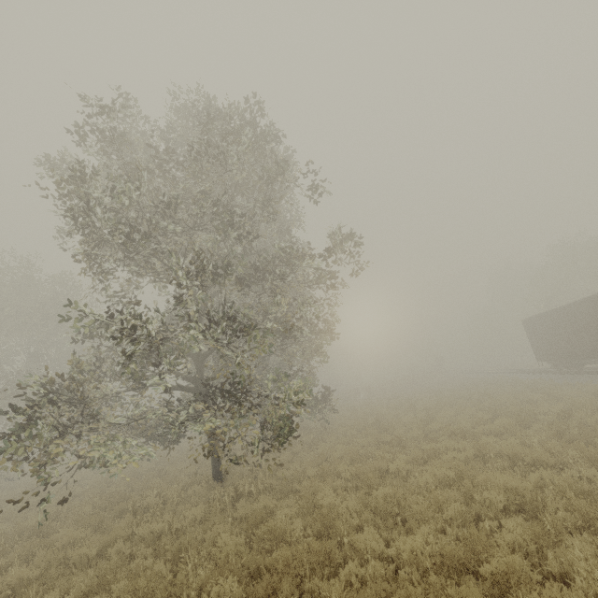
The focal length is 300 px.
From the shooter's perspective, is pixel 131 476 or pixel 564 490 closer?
pixel 564 490

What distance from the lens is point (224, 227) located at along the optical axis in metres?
9.29

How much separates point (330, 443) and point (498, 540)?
10653 mm

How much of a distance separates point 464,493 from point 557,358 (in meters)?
22.3

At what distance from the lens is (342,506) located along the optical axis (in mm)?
7156

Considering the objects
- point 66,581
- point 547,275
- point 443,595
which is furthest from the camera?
point 547,275

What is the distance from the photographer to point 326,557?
5.16 meters

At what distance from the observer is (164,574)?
17.2ft

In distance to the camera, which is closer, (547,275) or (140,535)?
(140,535)

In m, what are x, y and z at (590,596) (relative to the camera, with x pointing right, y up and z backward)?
(3.60, -3.67, -3.69)

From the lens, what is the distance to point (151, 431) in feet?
39.3

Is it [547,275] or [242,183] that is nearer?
[242,183]

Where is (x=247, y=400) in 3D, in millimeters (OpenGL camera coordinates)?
(-1554, -3038, -8961)

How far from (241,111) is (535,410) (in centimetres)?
1810

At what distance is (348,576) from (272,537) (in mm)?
2022

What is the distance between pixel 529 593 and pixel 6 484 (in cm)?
2839

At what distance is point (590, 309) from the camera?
18297 millimetres

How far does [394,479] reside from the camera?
891 centimetres

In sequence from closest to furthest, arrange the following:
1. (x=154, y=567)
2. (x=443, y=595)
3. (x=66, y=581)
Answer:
(x=443, y=595) < (x=154, y=567) < (x=66, y=581)

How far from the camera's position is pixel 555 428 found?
33.3 ft

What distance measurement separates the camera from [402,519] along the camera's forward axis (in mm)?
6656

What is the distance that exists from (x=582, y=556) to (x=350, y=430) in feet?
41.6
